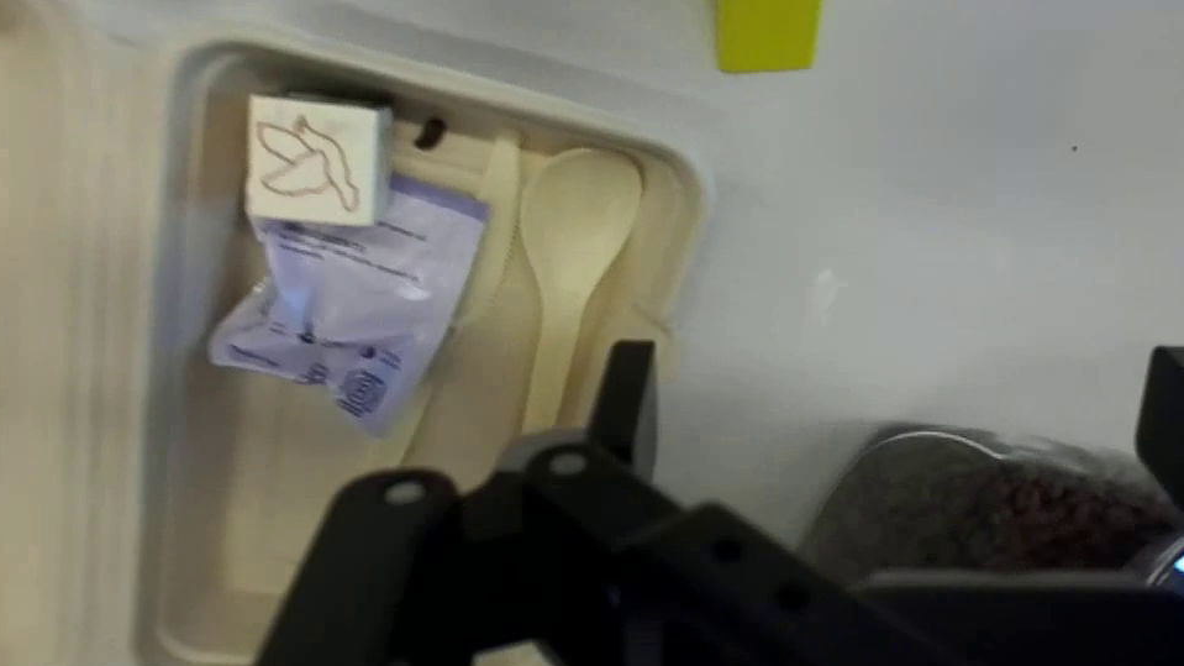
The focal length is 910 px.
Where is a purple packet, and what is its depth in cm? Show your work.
Pixel: (374, 288)
Endpoints: (264, 256), (449, 324)
Apparent size = √((449 - 264)² + (324 - 256)²) = 197 px
True size ≈ 5.4 cm
Distance = focal length × true size / apparent size = 910 × 5.4 / 197 = 24.9 cm
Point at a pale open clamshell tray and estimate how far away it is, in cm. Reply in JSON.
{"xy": [293, 492], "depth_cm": 30.8}
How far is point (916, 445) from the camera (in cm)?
32.0
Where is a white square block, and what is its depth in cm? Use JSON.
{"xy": [317, 163], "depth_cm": 23.1}
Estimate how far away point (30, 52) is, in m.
0.225
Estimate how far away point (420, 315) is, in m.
0.276
